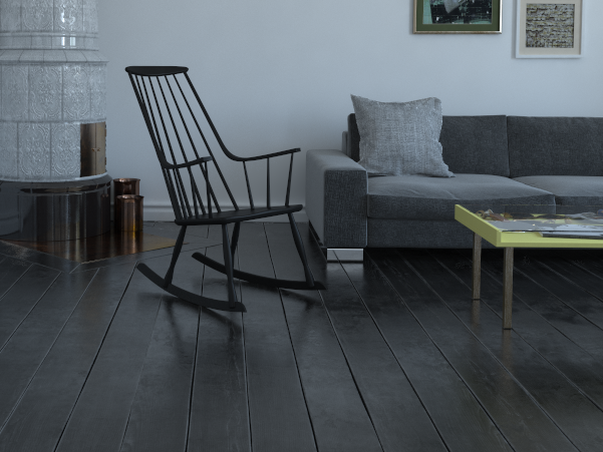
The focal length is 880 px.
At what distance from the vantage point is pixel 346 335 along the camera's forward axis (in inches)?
135

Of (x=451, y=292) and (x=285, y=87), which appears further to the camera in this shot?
(x=285, y=87)

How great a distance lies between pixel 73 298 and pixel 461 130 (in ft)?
8.57

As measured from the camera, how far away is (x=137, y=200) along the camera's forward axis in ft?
17.3

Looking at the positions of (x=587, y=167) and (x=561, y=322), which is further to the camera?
(x=587, y=167)

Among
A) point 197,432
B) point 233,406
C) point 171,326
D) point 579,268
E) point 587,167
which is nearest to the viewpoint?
point 197,432

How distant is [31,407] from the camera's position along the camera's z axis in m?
2.63

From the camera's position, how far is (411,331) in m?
3.51

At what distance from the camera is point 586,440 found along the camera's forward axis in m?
2.59

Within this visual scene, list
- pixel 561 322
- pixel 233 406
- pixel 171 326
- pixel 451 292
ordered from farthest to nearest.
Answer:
pixel 451 292
pixel 561 322
pixel 171 326
pixel 233 406

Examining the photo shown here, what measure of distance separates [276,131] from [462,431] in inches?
130

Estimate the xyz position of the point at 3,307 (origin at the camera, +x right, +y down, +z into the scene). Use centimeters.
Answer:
(-123, 34, 364)

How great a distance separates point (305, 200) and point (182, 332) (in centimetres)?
230

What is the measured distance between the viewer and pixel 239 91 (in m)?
5.57

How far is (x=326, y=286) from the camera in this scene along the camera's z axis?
13.6ft

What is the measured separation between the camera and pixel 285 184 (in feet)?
18.7

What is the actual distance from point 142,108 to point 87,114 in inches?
46.9

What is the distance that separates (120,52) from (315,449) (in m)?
3.65

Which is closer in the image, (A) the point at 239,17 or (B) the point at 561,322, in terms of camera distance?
(B) the point at 561,322

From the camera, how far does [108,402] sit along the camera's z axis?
8.86 feet

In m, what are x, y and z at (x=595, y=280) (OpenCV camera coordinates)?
(1.39, 0.24, 4.42)

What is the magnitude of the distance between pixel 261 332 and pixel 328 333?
25 centimetres

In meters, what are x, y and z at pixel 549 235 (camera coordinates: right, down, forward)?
(0.95, 0.03, 3.55)
